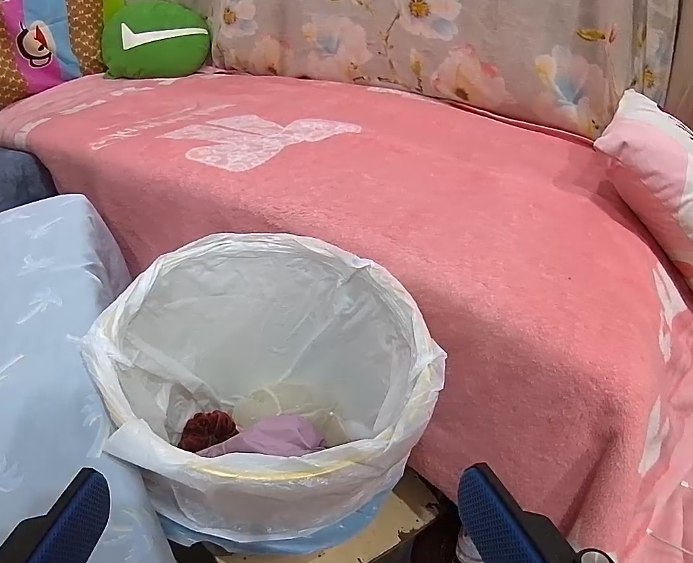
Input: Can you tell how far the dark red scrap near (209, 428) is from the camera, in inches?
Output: Roughly 16.3 in from the viewpoint.
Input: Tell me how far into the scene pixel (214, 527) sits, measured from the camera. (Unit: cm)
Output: Depth: 22.0 cm.
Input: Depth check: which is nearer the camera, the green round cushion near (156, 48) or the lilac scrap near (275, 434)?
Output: The lilac scrap, I think.
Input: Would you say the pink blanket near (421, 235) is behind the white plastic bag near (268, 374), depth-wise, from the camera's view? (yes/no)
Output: No.
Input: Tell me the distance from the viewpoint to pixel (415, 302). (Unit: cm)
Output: Estimated at 35.1 cm.
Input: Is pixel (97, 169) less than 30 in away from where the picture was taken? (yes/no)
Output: Yes.
